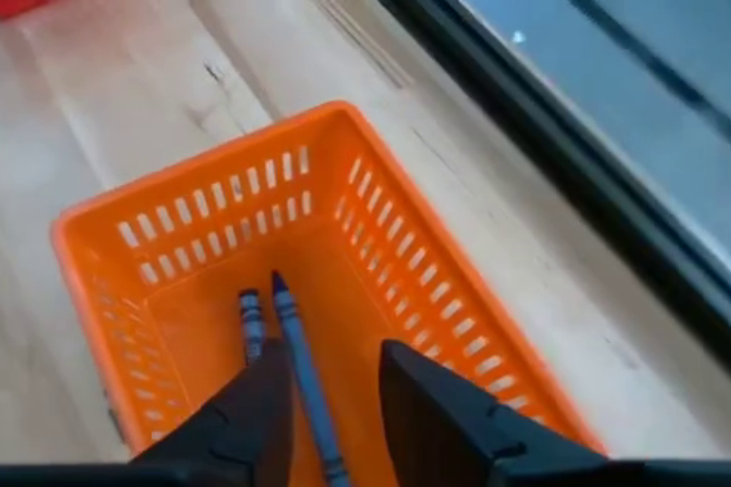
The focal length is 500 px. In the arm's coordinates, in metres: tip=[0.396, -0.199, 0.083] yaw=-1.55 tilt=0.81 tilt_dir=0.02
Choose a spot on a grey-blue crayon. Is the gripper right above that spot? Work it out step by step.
Grey-blue crayon: at (311, 392)
Where the gripper would land: (327, 423)
Error right in the image ≈ -0.006 m
Error up in the image ≈ 0.011 m
Image right, in the arm's axes = (cos(yaw), sin(yaw)) = (cos(-1.55), sin(-1.55)) = (0.021, -1.000)
Image up, in the arm's axes = (-sin(yaw), cos(yaw)) = (1.000, 0.021)
Move = error right × image right + error up × image up = -0.006 × (0.021, -1.000) + 0.011 × (1.000, 0.021) = (0.011, 0.006) m
Goal = tip + move = (0.396, -0.199) + (0.011, 0.006) = (0.407, -0.193) m
Distance to move = √(0.011² + 0.006²) = 0.013 m
Lined up (within 0.02 m)? 0.013 < 0.02, so yes
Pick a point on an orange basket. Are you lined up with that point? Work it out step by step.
Orange basket: at (298, 201)
Where the gripper would land: (327, 423)
Error right in the image ≈ -0.010 m
Error up in the image ≈ 0.084 m
Image right, in the arm's axes = (cos(yaw), sin(yaw)) = (cos(-1.55), sin(-1.55)) = (0.021, -1.000)
Image up, in the arm's axes = (-sin(yaw), cos(yaw)) = (1.000, 0.021)
Move = error right × image right + error up × image up = -0.010 × (0.021, -1.000) + 0.084 × (1.000, 0.021) = (0.084, 0.012) m
Goal = tip + move = (0.396, -0.199) + (0.084, 0.012) = (0.480, -0.187) m
Distance to move = √(0.084² + 0.012²) = 0.085 m
Lined up (within 0.02 m)? 0.085 ≥ 0.02, so no
